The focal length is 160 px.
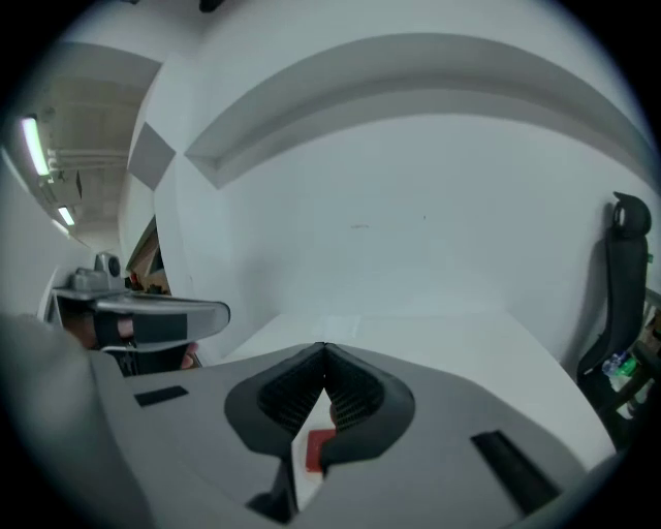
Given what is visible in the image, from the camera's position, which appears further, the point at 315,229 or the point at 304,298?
the point at 304,298

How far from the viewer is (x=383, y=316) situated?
1.461 feet

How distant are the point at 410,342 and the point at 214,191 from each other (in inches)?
35.11

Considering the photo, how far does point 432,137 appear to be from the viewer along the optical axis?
293 mm

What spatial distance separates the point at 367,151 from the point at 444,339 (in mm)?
513

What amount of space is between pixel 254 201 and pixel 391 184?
1.510ft

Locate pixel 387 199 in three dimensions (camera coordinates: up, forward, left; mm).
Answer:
(168, 375, -149)

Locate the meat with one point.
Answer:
(313,450)

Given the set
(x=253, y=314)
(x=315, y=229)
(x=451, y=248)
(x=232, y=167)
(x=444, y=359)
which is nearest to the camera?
(x=444, y=359)

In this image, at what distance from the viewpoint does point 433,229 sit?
1.159ft

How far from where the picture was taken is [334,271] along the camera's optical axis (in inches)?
18.54

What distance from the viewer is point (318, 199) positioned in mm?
436

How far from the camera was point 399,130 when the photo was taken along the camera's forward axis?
0.316m

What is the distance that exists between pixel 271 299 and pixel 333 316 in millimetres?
261

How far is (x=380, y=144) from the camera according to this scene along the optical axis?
0.342m

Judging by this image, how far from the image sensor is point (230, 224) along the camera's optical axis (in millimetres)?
580

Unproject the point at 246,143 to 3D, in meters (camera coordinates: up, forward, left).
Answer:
(0.470, 0.469, 0.324)

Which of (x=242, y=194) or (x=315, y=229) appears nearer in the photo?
(x=315, y=229)
